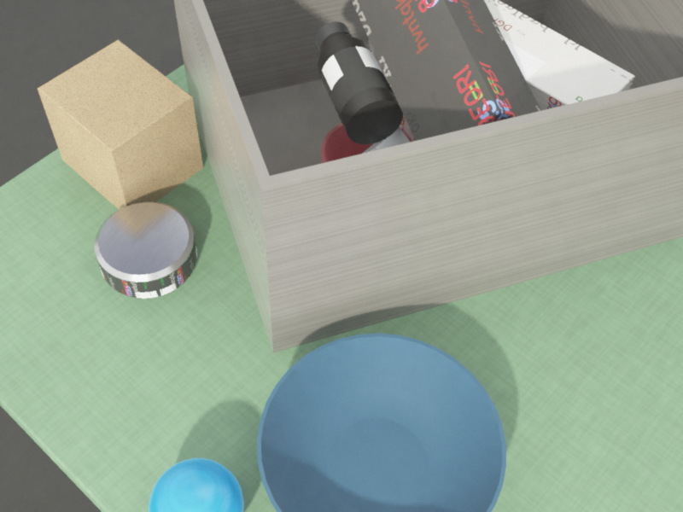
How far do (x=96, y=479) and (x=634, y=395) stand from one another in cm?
43.5

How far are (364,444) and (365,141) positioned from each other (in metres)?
0.240

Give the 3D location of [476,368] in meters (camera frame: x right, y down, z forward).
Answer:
(0.113, 0.094, 0.732)

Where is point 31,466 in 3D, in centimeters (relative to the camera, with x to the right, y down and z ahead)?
(-48.6, 33.0, 137.3)

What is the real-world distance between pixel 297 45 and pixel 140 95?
0.180 m

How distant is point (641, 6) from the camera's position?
30.75 inches

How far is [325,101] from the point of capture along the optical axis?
89.8cm

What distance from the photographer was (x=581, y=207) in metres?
0.710

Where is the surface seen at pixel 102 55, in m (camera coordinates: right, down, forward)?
(-0.216, -0.182, 0.792)

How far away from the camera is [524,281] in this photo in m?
0.782

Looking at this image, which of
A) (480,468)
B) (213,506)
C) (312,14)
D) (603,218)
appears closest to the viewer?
(213,506)

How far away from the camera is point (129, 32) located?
6.370 feet

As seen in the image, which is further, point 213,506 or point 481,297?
point 481,297

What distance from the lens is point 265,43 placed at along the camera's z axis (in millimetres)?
851

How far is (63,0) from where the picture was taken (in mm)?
1996

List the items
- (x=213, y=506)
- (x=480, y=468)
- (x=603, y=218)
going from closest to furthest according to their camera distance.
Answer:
(x=213, y=506)
(x=480, y=468)
(x=603, y=218)

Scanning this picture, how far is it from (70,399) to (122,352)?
2.20 inches

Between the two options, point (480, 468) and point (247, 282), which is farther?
point (247, 282)

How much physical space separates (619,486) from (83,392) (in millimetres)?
430

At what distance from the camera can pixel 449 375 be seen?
685 millimetres

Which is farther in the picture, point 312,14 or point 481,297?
point 312,14

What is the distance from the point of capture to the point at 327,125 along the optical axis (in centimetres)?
87.8

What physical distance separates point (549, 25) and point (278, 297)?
0.481 meters
